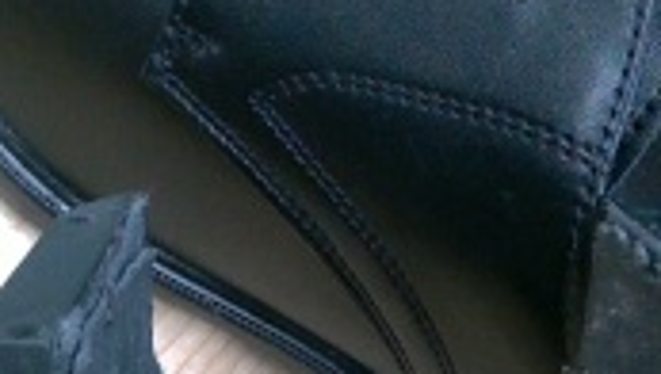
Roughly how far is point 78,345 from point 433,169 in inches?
2.57

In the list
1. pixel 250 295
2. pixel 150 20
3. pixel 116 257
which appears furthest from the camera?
pixel 250 295

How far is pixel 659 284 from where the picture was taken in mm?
86

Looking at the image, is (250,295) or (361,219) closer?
(361,219)

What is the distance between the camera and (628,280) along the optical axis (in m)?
0.092

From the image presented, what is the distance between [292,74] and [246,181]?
21 millimetres

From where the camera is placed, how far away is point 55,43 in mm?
149

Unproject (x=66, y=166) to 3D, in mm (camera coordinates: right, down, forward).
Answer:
(-53, -4, 164)

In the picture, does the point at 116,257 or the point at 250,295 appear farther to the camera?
the point at 250,295

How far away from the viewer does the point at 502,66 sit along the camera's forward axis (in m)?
0.120

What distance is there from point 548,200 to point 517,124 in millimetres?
20

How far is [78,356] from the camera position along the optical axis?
7.2cm

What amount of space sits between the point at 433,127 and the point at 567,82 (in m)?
0.019

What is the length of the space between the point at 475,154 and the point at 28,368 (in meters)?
0.073

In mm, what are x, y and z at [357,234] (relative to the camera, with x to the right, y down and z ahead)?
(4, 8, 133)

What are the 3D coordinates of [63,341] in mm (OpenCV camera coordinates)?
(-23, 13, 70)

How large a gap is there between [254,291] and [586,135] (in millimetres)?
77

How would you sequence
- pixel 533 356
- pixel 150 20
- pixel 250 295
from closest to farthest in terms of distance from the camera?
pixel 533 356 < pixel 150 20 < pixel 250 295

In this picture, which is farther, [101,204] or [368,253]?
[368,253]

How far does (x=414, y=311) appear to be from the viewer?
0.135m

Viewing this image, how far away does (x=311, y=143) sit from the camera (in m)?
0.131

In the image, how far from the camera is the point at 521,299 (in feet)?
0.351

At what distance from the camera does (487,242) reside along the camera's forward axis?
112 mm
